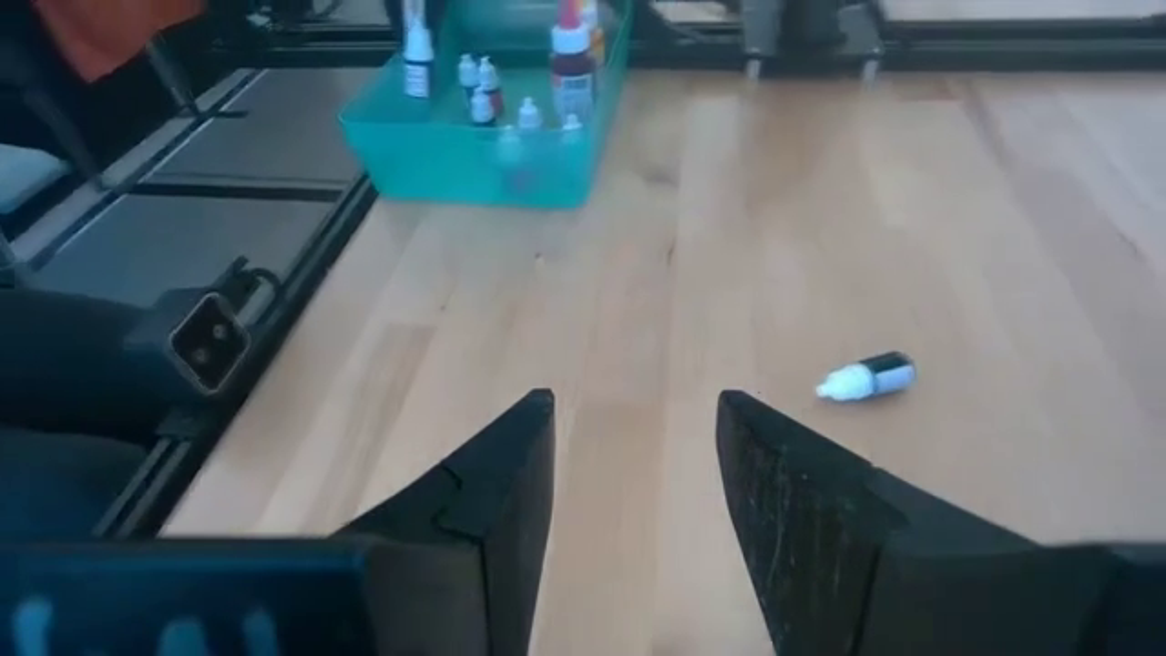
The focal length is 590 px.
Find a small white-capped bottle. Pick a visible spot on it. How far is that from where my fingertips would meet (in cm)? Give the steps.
Where the fingertips would meet: at (637, 425), depth ≈ 10.9 cm
Small white-capped bottle: at (880, 374), depth ≈ 29.8 cm
Ahead = object depth - fingertip depth = 29.8 - 10.9 = 18.9 cm
Right of the fingertips ≈ 14.2 cm
Down from the fingertips ≈ 0.7 cm
Total distance = sqrt(ahead^2 + right^2 + down^2) = sqrt(18.9^2 + 14.2^2 + 0.7^2) = 23.7 cm
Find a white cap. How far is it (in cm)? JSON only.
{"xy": [529, 112], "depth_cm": 45.9}
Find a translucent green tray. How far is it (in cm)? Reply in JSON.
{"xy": [439, 161], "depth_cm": 42.3}
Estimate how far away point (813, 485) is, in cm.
7.0
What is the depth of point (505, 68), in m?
0.61
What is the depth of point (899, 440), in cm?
28.9
